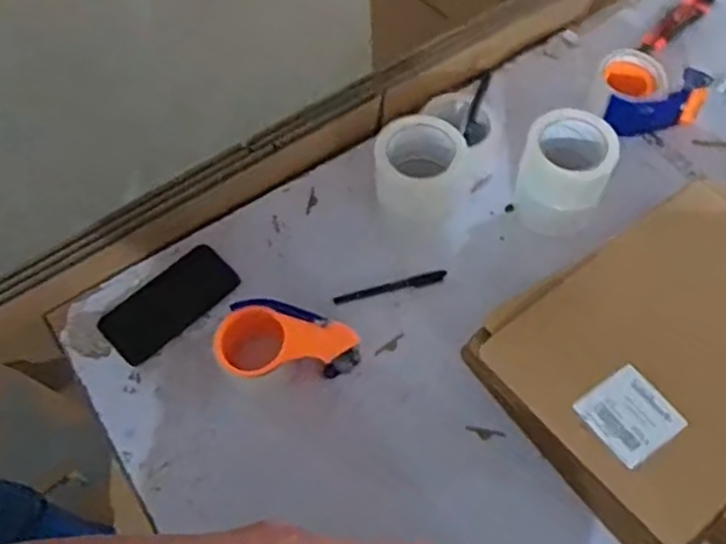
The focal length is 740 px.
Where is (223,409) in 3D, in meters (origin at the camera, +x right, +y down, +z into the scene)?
(-0.156, 0.154, 0.841)

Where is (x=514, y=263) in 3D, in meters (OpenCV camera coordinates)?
(0.193, -0.010, 0.931)

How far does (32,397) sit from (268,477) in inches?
50.08

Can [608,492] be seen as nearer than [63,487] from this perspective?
Yes

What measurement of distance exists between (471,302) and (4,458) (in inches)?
57.57

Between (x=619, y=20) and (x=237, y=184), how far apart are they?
2.145 ft

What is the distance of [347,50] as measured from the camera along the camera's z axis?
9.090ft

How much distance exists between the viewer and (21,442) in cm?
188.3

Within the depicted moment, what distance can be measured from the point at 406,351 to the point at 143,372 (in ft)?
1.01

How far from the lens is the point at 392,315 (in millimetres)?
906

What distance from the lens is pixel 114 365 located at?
0.89 meters

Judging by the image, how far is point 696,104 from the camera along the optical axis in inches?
41.09

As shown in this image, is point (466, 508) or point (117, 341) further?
point (117, 341)

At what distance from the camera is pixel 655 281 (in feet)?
2.61

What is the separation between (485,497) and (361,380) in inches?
7.52

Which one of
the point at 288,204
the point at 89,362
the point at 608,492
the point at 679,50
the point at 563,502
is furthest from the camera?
the point at 679,50

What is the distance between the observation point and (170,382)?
2.871ft

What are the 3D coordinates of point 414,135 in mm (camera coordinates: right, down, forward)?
(61, -161, 870)

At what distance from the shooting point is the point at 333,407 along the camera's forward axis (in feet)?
2.80

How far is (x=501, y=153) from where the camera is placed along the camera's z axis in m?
1.02

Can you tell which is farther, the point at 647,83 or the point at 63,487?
the point at 63,487

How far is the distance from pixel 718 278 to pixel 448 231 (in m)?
0.34

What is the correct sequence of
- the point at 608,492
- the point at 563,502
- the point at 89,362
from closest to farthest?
the point at 608,492, the point at 563,502, the point at 89,362
